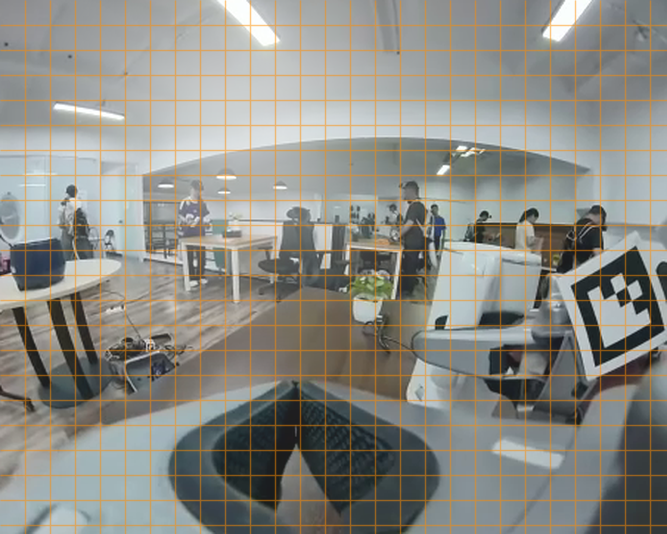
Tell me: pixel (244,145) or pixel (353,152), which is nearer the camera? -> pixel (244,145)
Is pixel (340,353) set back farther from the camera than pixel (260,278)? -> nope
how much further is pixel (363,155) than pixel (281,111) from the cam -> 6.5 feet
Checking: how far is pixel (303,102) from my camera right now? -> 9.4 feet
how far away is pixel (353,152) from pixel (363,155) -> 0.8 feet
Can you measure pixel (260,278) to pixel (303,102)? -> 9.2 feet
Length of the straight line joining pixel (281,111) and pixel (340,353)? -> 12.0 feet
